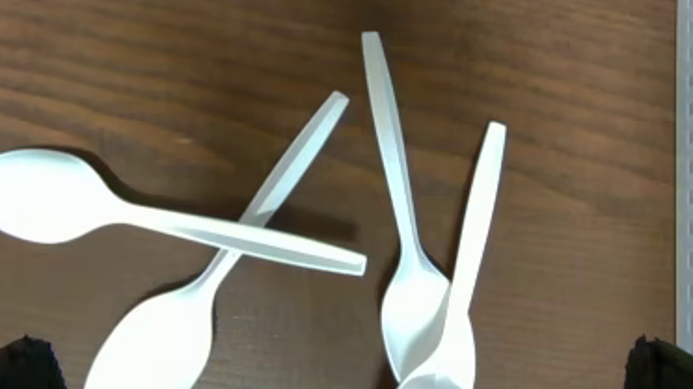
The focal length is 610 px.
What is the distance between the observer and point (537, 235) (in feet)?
0.884

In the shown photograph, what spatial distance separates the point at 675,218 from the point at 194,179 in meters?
0.216

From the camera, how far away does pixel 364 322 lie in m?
0.256

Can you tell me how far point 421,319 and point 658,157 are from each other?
136mm

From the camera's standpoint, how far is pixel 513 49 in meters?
0.281

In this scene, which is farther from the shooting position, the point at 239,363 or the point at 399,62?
the point at 399,62

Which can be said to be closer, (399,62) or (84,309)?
(84,309)

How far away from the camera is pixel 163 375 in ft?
0.769

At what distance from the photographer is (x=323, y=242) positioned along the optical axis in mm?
257

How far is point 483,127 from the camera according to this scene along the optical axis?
0.274m

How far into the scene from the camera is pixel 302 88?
267mm

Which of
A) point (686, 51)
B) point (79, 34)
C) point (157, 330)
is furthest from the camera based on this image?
point (686, 51)

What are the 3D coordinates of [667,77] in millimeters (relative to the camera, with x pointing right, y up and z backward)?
(154, 56, -288)

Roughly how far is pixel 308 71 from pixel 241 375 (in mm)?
132

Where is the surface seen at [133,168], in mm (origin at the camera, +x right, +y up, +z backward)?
(-91, 11, -255)

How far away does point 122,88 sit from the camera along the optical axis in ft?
0.850

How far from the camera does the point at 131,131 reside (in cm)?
25.7

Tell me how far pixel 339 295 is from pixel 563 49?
0.155 meters

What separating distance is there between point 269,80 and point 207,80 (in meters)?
0.027

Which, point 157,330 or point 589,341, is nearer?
point 157,330

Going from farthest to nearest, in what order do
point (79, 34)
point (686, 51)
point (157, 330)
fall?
point (686, 51), point (79, 34), point (157, 330)

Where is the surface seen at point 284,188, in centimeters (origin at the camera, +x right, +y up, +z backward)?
(-2.7, 0.3, -25.9)

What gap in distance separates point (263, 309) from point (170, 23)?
133 mm
